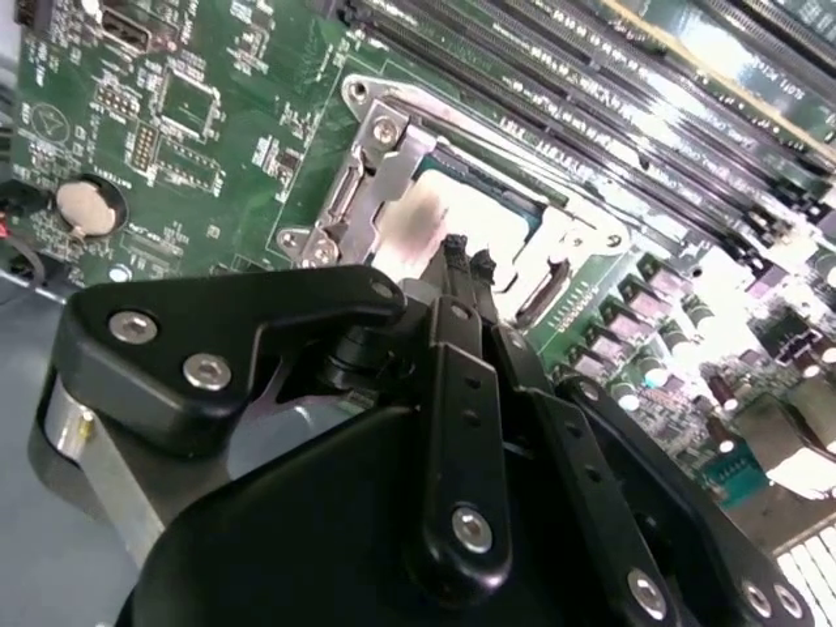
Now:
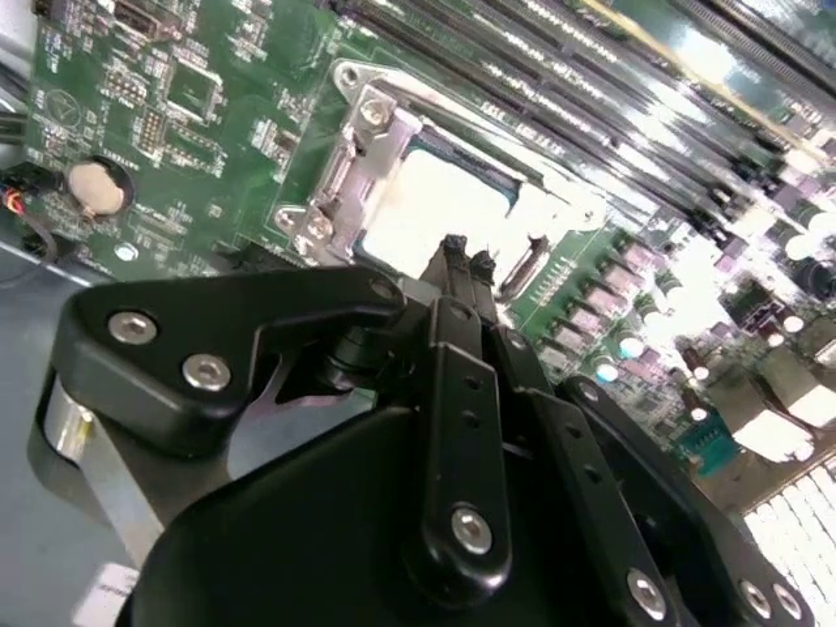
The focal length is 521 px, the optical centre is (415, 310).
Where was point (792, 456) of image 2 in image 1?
[827, 494]
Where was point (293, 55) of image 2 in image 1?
[296, 68]
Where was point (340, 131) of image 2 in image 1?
[347, 149]
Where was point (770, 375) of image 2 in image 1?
[802, 405]
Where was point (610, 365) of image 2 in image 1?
[632, 393]
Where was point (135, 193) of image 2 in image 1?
[128, 213]
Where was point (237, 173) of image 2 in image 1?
[236, 192]
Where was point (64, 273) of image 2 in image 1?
[54, 296]
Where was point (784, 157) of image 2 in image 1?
[829, 179]
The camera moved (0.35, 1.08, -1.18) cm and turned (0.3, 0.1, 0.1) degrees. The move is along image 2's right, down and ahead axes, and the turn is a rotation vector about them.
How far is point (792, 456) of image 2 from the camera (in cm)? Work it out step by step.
Match in image 1: (827, 494)
Lens distortion: small
Corrected for the turn = (827, 494) rotated by (-0.3, -0.1, -0.1) degrees = (827, 496)
Parallax in y = 496 - 456 = 40 px
Pixels from centre = 496 - 310 = 186 px
Depth = (focal length * move down - pixels from centre * move ahead) / parallax = (521 * 1.08 - 186 * (-1.18)) / 40 = (562.68 - (-219.48)) / 40 = 782.16 / 40 = 19.6 cm
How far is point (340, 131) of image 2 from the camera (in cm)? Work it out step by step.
Match in image 1: (347, 149)
Lens distortion: small
Corrected for the turn = (347, 149) rotated by (-0.3, -0.1, -0.1) degrees = (346, 152)
Parallax in y = 152 - 131 = 21 px
Pixels from centre = 152 - 310 = -158 px
Depth = (focal length * move down - pixels from centre * move ahead) / parallax = (521 * 1.08 - (-158) * (-1.18)) / 21 = (562.68 - 186.44) / 21 = 376.24 / 21 = 17.9 cm
